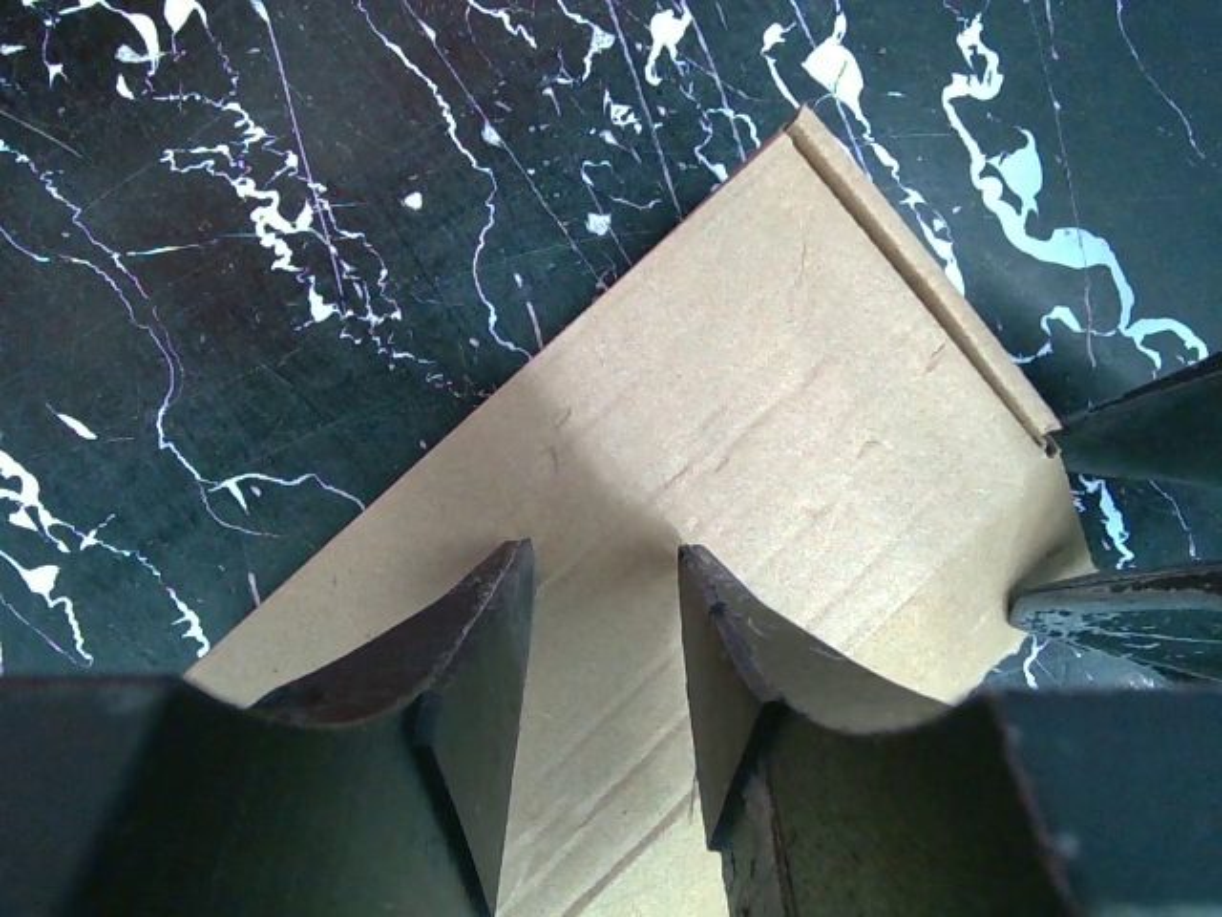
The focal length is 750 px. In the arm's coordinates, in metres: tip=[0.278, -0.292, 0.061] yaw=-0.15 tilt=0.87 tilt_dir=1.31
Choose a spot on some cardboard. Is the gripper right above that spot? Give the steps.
Cardboard: pixel (783, 396)
Where the gripper would land: (602, 560)
Gap right in the picture ≈ 0.038 m
Gap up in the picture ≈ 0.034 m
Picture right, in the arm's axes = (cos(yaw), sin(yaw)) = (cos(-0.15), sin(-0.15)) = (0.989, -0.149)
Picture up, in the arm's axes = (-sin(yaw), cos(yaw)) = (0.149, 0.989)
Move = gap right * picture right + gap up * picture up = 0.038 * (0.989, -0.149) + 0.034 * (0.149, 0.989) = (0.043, 0.028) m
Goal = tip + move = (0.278, -0.292) + (0.043, 0.028) = (0.321, -0.264) m
Length of the move = sqrt(0.043^2 + 0.028^2) = 0.051 m
Lined up (within 0.02 m)? 0.051 >= 0.02, so no
